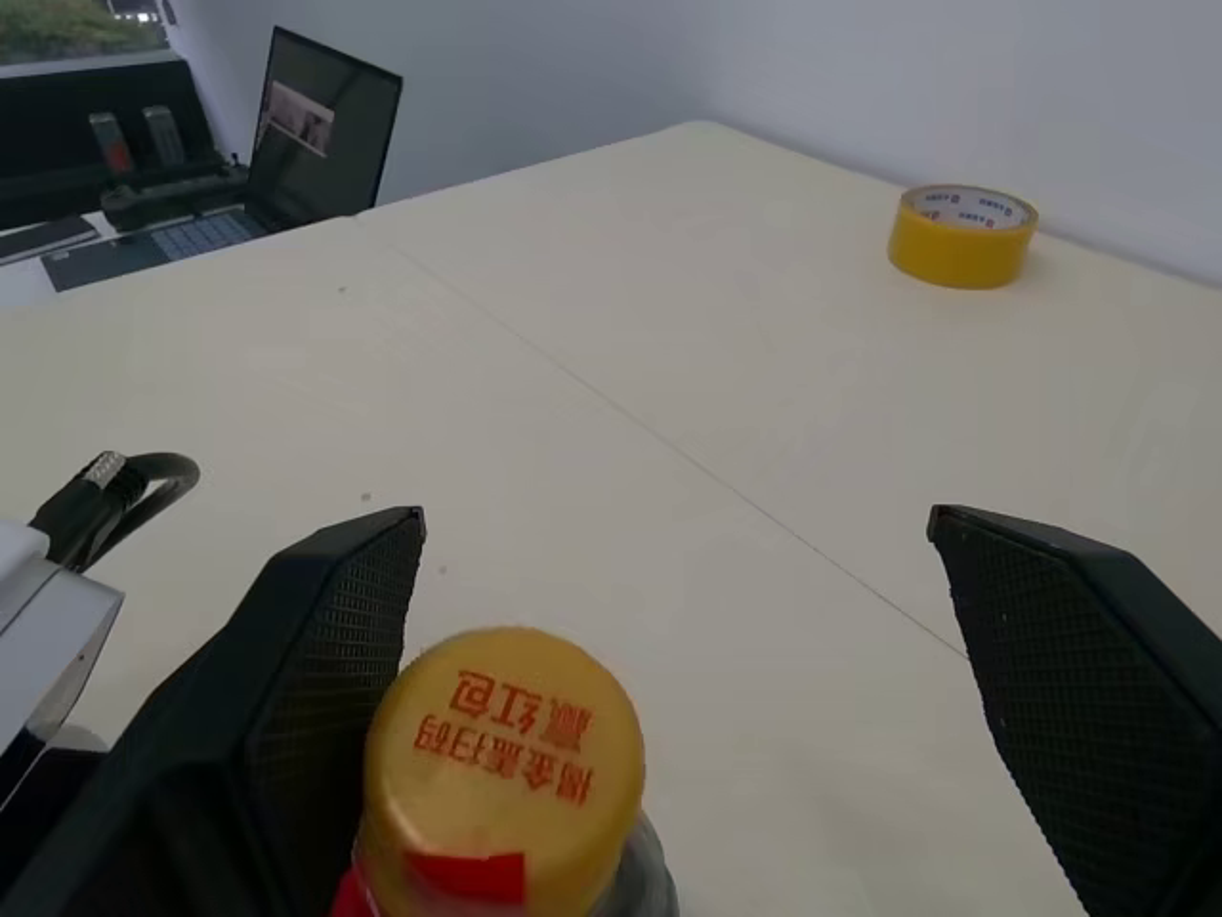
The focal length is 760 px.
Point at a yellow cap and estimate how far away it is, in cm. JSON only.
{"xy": [506, 746], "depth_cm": 7.3}
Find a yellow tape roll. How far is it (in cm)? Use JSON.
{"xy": [961, 237], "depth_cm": 46.6}
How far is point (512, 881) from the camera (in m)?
0.065
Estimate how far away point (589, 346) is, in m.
0.436
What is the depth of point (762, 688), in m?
0.263
